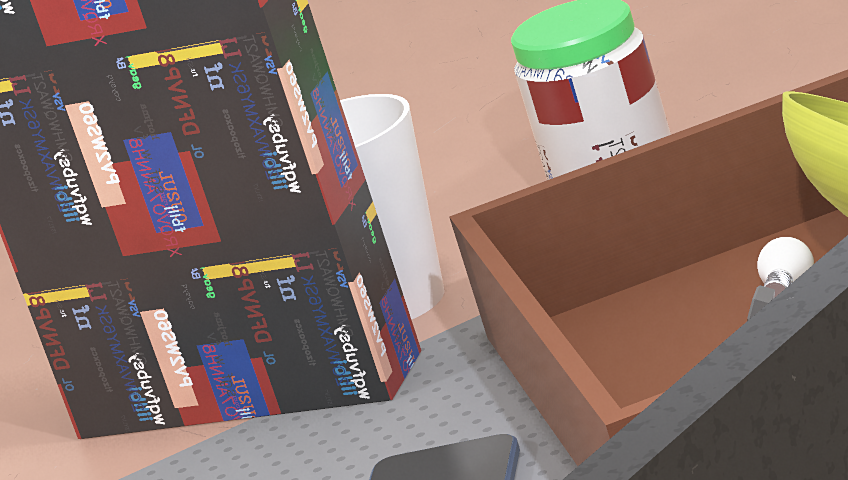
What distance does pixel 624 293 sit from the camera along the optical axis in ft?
5.372

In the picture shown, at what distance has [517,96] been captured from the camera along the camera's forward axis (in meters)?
1.974

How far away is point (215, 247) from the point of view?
159.4 centimetres

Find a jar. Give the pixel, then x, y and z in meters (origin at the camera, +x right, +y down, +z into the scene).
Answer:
[586,84], at (0.092, -0.088, 1.701)

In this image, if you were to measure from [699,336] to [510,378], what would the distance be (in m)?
0.104

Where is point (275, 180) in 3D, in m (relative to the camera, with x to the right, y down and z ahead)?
(-0.077, -0.031, 1.564)

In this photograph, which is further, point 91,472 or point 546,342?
point 91,472

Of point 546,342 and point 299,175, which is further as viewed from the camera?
point 299,175

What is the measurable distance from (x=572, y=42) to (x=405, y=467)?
30.6 cm

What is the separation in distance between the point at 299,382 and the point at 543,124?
0.224 metres

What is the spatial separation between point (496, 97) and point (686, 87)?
0.476 ft

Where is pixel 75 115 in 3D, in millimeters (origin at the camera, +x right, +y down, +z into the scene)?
(-183, -66, 1581)

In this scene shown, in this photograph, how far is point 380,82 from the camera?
2.078 meters

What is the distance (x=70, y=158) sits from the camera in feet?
5.232

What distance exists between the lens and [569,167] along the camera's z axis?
172.8 cm

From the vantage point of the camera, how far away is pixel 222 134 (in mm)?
1561

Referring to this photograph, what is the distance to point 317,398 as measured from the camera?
1.619 metres
